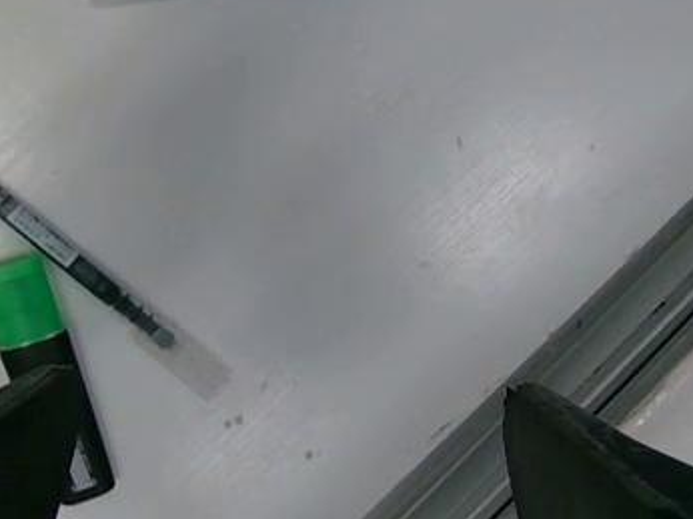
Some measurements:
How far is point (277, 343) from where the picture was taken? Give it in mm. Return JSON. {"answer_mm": 352}
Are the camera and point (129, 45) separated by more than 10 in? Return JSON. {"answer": true}
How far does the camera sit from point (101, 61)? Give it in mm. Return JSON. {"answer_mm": 312}
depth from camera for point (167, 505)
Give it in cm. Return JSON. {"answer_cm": 34.2}
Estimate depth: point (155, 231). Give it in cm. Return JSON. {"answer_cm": 32.7}
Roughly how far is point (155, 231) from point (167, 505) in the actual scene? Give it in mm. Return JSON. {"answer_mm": 122}
